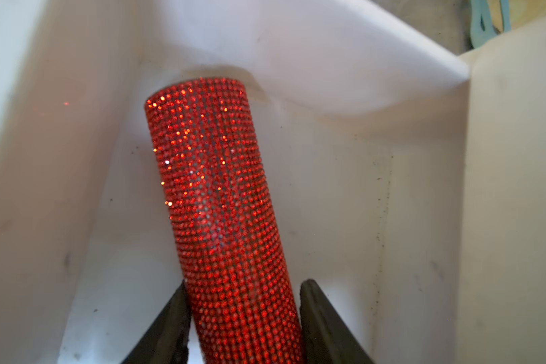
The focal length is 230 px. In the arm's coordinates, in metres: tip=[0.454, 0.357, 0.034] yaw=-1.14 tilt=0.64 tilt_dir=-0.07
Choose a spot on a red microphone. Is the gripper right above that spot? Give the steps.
Red microphone: at (221, 188)
Where the gripper would land: (243, 292)
Offset right in the picture ≈ -0.015 m
Offset up in the picture ≈ 0.041 m
Picture right, in the arm's axes = (cos(yaw), sin(yaw)) = (cos(-1.14), sin(-1.14)) = (0.418, -0.909)
Picture up, in the arm's axes = (-sin(yaw), cos(yaw)) = (0.909, 0.418)
Move = offset right × picture right + offset up × picture up = -0.015 × (0.418, -0.909) + 0.041 × (0.909, 0.418) = (0.031, 0.031) m
New position = tip + move = (0.454, 0.357) + (0.031, 0.031) = (0.485, 0.388) m
Length of the move = √(0.031² + 0.031²) = 0.044 m
Lined up (within 0.02 m)? 0.044 ≥ 0.02, so no
